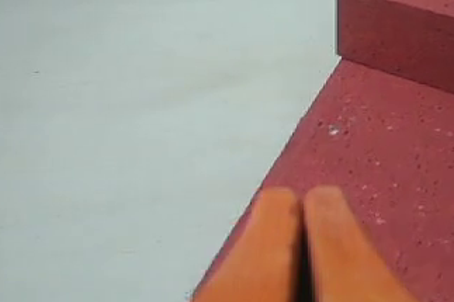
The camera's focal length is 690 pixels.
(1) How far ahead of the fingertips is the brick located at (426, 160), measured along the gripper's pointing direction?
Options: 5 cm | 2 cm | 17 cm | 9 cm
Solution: 17 cm
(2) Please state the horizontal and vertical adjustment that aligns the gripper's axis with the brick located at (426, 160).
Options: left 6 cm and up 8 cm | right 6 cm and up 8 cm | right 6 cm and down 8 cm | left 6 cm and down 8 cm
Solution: right 6 cm and down 8 cm
